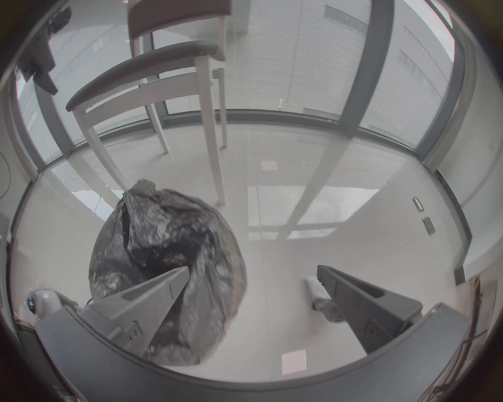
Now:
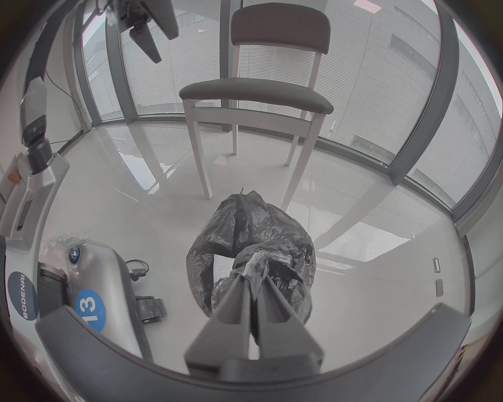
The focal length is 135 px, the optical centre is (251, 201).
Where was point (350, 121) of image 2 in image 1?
[286, 85]
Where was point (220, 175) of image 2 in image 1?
[154, 179]
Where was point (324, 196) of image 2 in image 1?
[273, 168]
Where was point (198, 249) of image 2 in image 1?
[96, 270]
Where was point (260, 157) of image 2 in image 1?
[195, 147]
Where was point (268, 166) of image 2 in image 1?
[205, 153]
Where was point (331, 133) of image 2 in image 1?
[270, 103]
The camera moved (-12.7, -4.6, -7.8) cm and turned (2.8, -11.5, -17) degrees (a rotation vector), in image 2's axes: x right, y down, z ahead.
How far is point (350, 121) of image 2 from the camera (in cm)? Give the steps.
In image 1: (286, 85)
Lens distortion: too large to triangulate
Depth ≈ 77.6 cm
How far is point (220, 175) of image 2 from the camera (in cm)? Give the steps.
In image 1: (154, 179)
Lens distortion: too large to triangulate
Depth ≈ 70.2 cm
